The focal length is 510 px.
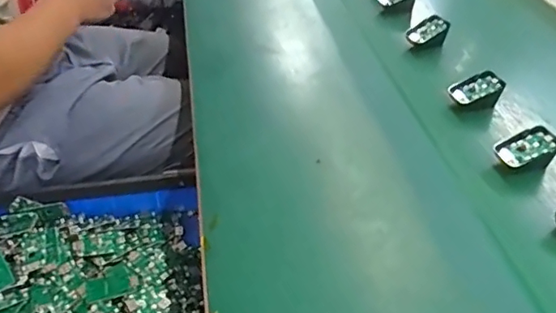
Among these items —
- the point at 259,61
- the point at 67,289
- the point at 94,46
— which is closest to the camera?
the point at 67,289

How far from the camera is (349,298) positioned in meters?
0.489

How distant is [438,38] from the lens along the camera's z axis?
844 millimetres

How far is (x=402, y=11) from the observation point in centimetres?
97.1

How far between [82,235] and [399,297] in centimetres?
42.3

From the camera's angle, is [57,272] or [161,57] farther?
[161,57]

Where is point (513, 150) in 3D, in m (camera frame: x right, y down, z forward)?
(0.285, -0.007, 0.614)

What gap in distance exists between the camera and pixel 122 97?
0.780 m

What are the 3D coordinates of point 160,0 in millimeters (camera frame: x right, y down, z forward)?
(-369, -491, 1597)

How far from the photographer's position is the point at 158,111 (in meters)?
0.764

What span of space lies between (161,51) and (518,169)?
706mm

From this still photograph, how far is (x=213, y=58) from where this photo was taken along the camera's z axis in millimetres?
833

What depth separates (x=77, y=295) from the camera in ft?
2.010

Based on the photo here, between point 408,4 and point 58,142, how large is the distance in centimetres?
66.9

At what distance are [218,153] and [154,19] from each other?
3.025ft

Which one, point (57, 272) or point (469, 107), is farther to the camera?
point (469, 107)

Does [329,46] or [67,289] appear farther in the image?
[329,46]

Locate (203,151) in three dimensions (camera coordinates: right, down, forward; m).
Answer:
(-0.090, -0.006, 0.615)

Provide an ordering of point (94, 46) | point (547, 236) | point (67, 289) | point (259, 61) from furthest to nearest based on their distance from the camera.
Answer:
1. point (94, 46)
2. point (259, 61)
3. point (67, 289)
4. point (547, 236)

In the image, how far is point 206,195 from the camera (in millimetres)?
568

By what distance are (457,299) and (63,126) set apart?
1.795ft

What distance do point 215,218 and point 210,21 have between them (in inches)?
18.76

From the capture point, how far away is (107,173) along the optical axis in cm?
76.9
